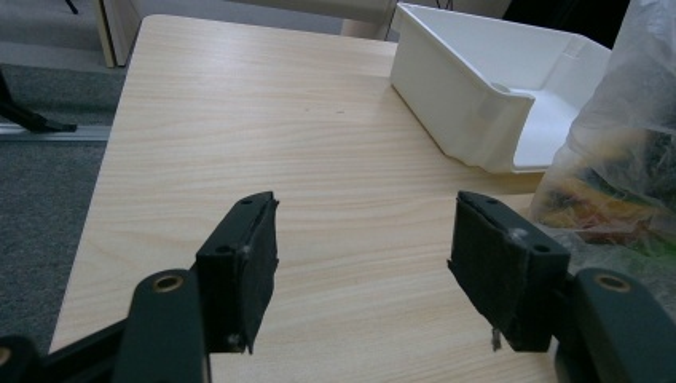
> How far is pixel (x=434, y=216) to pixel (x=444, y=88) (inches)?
That's roughly 4.9 inches.
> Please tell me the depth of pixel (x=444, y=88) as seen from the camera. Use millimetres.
It's roughly 310 millimetres from the lens.
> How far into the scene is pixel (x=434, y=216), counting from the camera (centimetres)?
It's roughly 26.1 centimetres from the lens.
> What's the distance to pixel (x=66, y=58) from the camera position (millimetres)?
Its depth is about 1416 millimetres.
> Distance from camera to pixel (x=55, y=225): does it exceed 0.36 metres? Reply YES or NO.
YES.
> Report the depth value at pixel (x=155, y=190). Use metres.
Roughly 0.218 metres from the viewpoint.
